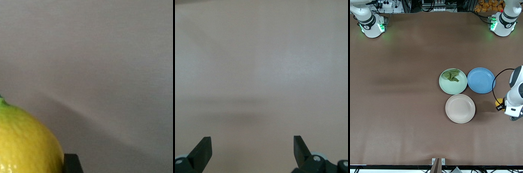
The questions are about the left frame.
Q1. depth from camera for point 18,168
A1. It's about 13.3 cm away.

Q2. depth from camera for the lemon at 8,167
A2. It's about 13.1 cm away.

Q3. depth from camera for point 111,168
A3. It's about 25.8 cm away.

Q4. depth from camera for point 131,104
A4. It's about 24.8 cm away.

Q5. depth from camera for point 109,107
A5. It's about 24.7 cm away.

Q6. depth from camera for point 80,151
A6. It's about 25.3 cm away.

